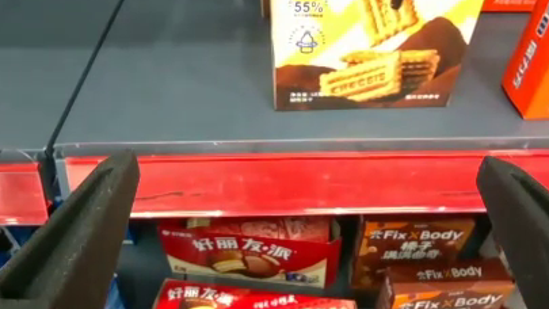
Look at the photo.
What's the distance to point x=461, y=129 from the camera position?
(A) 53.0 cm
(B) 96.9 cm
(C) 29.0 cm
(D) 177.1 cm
(C) 29.0 cm
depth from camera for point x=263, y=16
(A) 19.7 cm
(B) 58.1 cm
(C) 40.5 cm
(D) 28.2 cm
(C) 40.5 cm
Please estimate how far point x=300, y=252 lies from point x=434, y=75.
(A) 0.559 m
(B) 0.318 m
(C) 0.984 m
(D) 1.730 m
(B) 0.318 m
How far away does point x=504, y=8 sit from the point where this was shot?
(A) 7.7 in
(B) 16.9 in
(B) 16.9 in
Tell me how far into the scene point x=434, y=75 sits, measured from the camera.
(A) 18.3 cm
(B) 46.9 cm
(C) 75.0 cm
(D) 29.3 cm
(D) 29.3 cm
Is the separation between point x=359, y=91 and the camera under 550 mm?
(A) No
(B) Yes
(B) Yes
